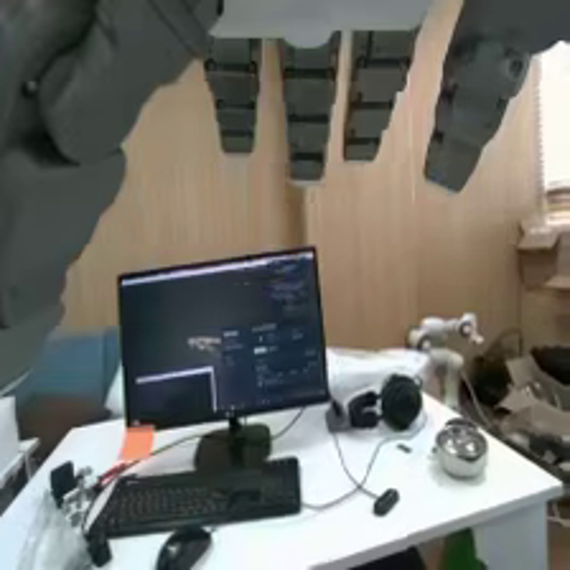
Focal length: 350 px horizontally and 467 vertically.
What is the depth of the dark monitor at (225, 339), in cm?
93.5
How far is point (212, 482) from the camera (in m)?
0.804
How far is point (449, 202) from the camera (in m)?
2.878
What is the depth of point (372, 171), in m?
2.598
